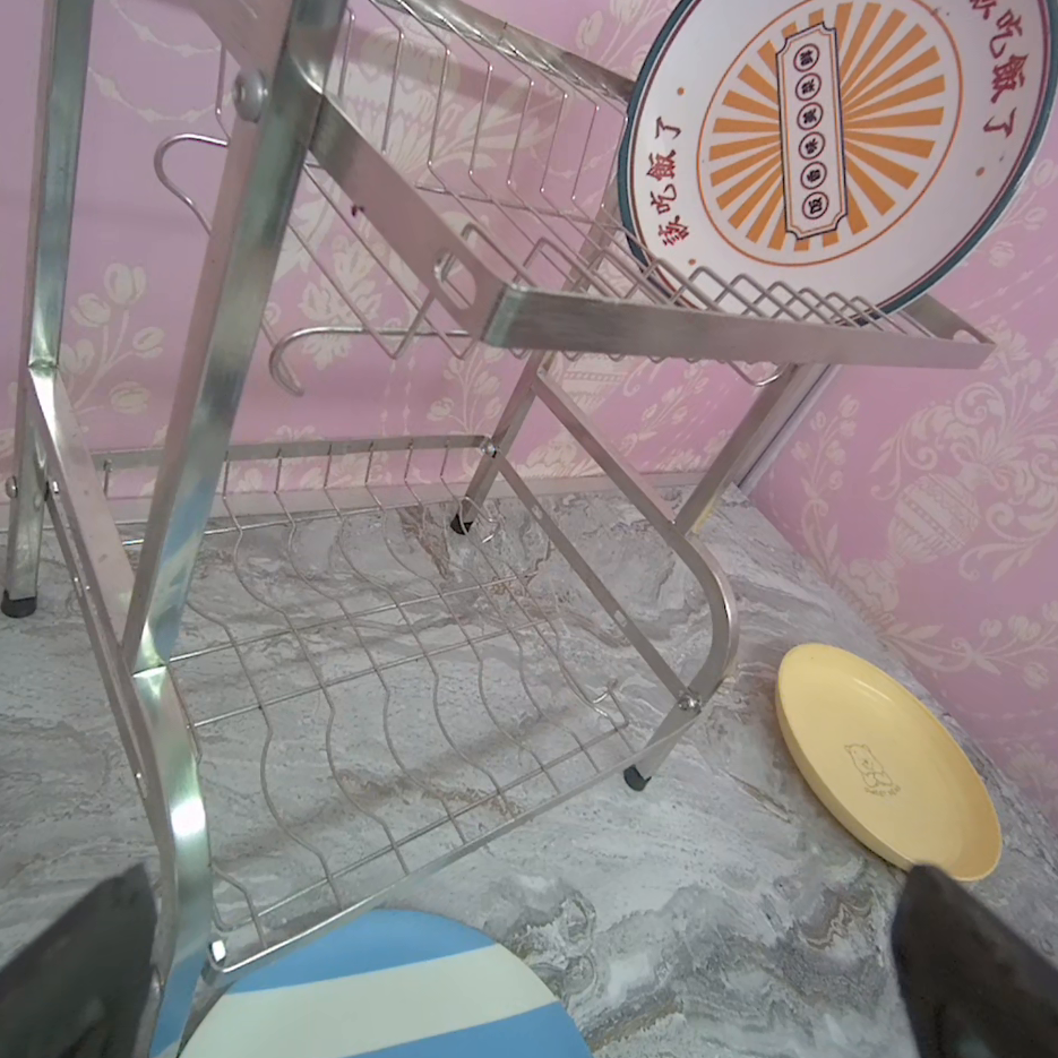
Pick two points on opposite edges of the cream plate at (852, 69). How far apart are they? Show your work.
Physical size ~ 19.5 cm
Edge pixels: (646, 63), (1048, 108)
Apparent size = sqrt((1048 - 646)**2 + (108 - 63)**2) = 405 px
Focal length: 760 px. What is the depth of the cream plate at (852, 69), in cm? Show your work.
Depth = focal length * physical size / apparent size = 760 * 19.5 / 405 = 36.6 cm
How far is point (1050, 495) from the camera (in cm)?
74.2
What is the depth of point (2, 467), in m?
0.460
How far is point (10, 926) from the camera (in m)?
0.309
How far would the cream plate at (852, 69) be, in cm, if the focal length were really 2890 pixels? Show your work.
Depth = focal length * physical size / apparent size = 2890 * 19.5 / 405 = 139.1 cm
